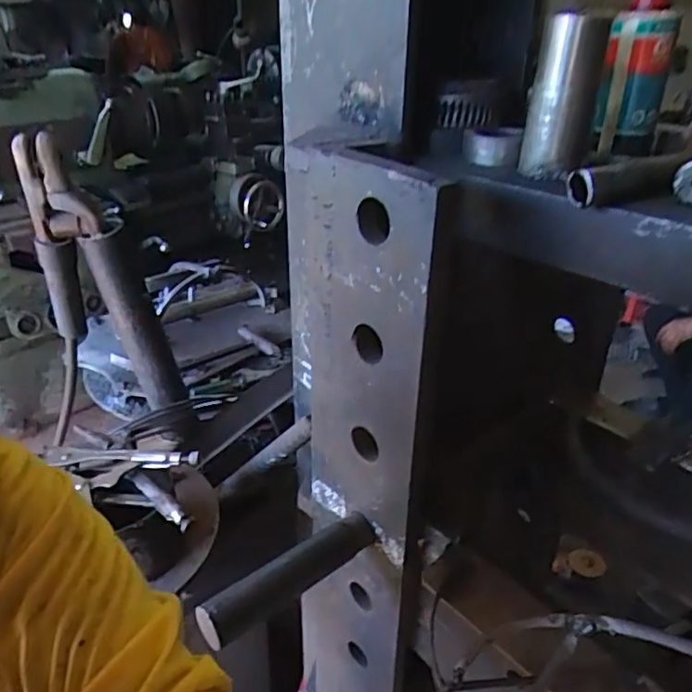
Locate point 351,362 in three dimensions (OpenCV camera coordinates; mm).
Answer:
(4, 13, 472)

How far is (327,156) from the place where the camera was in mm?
406

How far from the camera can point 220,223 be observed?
7.868 ft

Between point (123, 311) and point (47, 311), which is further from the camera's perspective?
point (47, 311)

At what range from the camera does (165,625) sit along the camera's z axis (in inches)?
11.95

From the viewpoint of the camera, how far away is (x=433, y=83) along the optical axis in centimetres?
55.1

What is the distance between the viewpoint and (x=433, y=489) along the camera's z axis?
0.71m

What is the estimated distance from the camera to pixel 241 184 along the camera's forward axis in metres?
2.31

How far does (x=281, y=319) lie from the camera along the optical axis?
1.15m

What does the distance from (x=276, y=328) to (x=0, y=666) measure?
87.8cm

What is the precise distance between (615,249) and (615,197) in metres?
0.03

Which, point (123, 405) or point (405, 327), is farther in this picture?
point (123, 405)

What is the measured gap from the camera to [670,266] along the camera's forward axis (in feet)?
1.12

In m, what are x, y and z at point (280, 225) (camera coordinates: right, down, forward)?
(-0.254, -0.470, 2.320)

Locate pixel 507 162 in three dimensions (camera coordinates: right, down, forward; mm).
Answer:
(124, -141, 457)

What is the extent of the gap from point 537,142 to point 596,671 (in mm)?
343

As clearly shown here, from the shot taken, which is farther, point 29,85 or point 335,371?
point 29,85

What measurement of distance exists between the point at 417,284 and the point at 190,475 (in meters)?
0.43

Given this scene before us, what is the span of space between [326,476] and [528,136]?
33.6 cm

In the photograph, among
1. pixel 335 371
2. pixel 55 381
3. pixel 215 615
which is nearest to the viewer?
pixel 215 615

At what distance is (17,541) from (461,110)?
16.92 inches

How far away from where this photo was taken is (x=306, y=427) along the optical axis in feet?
1.84

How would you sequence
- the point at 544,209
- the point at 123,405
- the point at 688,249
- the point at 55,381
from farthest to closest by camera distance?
the point at 55,381 → the point at 123,405 → the point at 544,209 → the point at 688,249
